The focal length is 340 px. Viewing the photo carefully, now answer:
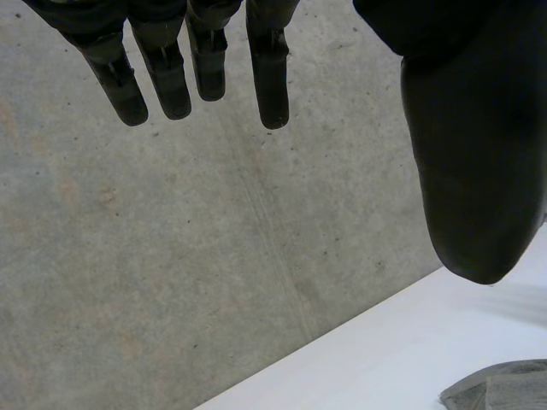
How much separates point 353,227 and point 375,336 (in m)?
0.228

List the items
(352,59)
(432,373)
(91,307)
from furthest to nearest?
(352,59), (91,307), (432,373)

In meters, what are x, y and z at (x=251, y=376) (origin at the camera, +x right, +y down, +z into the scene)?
(-0.043, 0.322, 0.638)

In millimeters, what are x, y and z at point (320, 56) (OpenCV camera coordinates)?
(102, -332, 734)

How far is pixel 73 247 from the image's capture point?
56.2 centimetres

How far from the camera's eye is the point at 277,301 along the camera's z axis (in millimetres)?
667

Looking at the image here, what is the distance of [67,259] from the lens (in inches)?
21.98

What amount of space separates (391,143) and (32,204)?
72.4 centimetres

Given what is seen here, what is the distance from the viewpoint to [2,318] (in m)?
0.526

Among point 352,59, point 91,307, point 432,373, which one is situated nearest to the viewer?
point 432,373

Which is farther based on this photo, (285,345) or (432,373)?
(285,345)

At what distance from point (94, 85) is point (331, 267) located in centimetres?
56.9

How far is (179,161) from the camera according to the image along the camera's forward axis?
0.625 metres

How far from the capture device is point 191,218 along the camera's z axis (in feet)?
2.052

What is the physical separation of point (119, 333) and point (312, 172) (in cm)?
47.3

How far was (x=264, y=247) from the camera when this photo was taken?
2.187 feet

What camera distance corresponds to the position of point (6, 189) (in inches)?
21.19

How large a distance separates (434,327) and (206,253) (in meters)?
0.423

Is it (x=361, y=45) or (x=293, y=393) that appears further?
(x=361, y=45)

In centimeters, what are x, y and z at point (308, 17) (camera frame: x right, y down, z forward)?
(7.6, -41.8, 73.1)

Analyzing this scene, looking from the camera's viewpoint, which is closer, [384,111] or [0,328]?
[0,328]

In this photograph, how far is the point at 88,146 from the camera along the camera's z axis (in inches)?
22.79

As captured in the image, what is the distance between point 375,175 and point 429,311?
30.5cm
